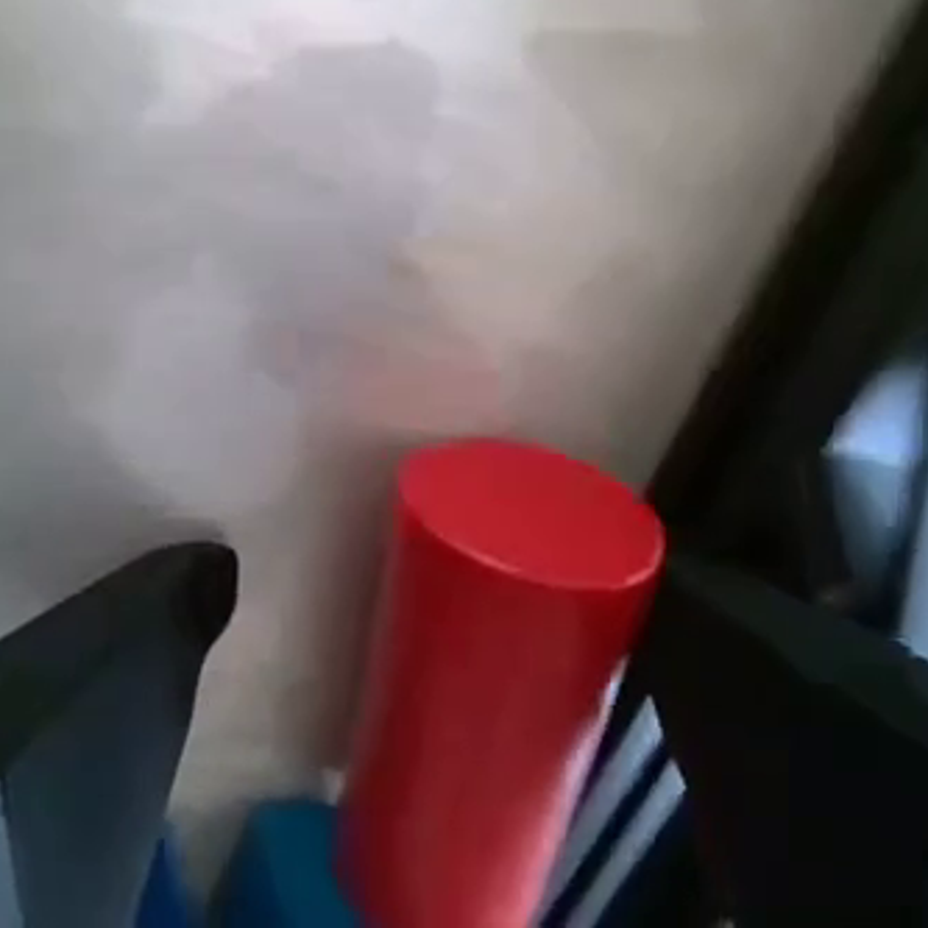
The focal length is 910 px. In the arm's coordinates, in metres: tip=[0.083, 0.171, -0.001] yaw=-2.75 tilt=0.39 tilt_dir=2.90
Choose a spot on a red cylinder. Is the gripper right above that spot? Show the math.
Red cylinder: pixel (497, 664)
Where the gripper would land: (426, 580)
Gap right in the picture: about 0.000 m
Gap up in the picture: about 0.004 m
Picture right, in the arm's axes = (cos(yaw), sin(yaw)) = (cos(-2.75), sin(-2.75)) = (-0.924, -0.382)
Picture up, in the arm's axes = (-sin(yaw), cos(yaw)) = (0.382, -0.924)
Move = gap right * picture right + gap up * picture up = 0.000 * (-0.924, -0.382) + 0.004 * (0.382, -0.924) = (0.002, -0.004) m
New position = tip + move = (0.083, 0.171) + (0.002, -0.004) = (0.085, 0.167) m
Length of the move = sqrt(0.002^2 + (-0.004)^2) = 0.004 m
Lined up (within 0.02 m)? 0.004 < 0.02, so yes
